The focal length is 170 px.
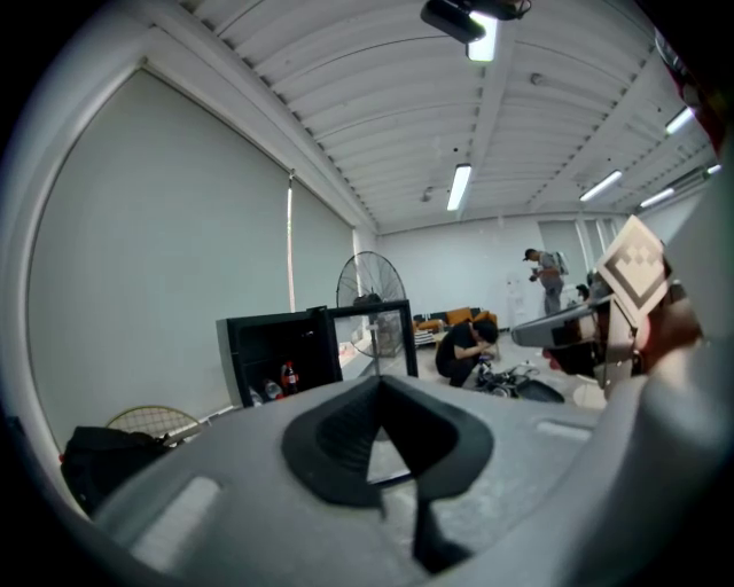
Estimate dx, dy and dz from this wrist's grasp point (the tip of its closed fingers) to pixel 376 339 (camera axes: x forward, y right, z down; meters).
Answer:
(0.654, 0.005, 0.178)

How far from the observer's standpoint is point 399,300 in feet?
2.538

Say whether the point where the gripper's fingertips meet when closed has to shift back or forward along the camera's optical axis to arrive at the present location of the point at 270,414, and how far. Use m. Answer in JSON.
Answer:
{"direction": "back", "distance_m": 0.051}

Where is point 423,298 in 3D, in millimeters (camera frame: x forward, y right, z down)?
(3795, 1126, 215)

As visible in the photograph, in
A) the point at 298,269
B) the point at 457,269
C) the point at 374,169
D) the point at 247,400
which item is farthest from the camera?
the point at 457,269

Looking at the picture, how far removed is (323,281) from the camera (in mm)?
2138

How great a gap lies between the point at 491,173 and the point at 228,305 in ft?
12.859

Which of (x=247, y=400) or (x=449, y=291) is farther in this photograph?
(x=449, y=291)

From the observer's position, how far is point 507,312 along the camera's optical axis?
3.223 m

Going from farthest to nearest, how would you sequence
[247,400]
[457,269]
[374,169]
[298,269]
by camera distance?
[457,269] → [374,169] → [298,269] → [247,400]

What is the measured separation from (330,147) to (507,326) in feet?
15.004

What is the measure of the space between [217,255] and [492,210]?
4804mm

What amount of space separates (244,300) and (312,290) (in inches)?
33.49

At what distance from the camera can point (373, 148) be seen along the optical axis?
1.854 m

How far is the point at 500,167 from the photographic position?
2.129 m

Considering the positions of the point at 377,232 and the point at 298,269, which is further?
the point at 377,232

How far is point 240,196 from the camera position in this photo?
105.6 centimetres

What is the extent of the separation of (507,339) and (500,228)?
248.3 centimetres

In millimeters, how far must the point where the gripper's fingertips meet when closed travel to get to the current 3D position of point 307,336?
721

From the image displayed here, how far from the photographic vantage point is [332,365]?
2.254 ft

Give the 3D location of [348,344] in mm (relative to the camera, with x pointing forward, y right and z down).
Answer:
(747, -116, 249)

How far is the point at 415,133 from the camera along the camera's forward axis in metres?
1.634

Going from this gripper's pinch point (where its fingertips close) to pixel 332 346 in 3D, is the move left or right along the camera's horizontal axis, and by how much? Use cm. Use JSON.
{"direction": "left", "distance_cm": 18.7}

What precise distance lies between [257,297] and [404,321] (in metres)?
1.117

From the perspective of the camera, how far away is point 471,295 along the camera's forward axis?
3484 mm

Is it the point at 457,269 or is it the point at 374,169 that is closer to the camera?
the point at 374,169

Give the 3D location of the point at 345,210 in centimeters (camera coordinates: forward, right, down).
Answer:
(279.0, -48.4, -136.1)
